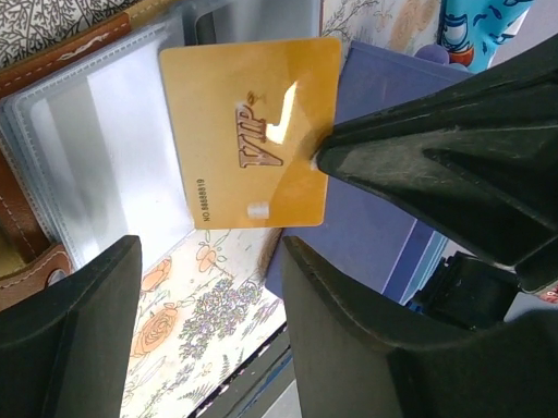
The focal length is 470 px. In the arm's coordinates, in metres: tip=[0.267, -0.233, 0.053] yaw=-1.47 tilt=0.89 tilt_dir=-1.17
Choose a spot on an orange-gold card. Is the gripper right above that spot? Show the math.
Orange-gold card: at (250, 90)
Going straight down, the gripper lands at: (146, 199)
Error right in the image ≈ 0.028 m
Error up in the image ≈ 0.039 m
Image right, in the arm's axes = (cos(yaw), sin(yaw)) = (cos(-1.47), sin(-1.47)) = (0.101, -0.995)
Image up, in the arm's axes = (-sin(yaw), cos(yaw)) = (0.995, 0.101)
Move = error right · image right + error up · image up = 0.028 · (0.101, -0.995) + 0.039 · (0.995, 0.101) = (0.042, -0.024) m
New position = tip + move = (0.267, -0.233) + (0.042, -0.024) = (0.309, -0.257) m
Length of the move = √(0.042² + (-0.024)²) = 0.048 m
Lined up (within 0.02 m)? 0.048 ≥ 0.02, so no
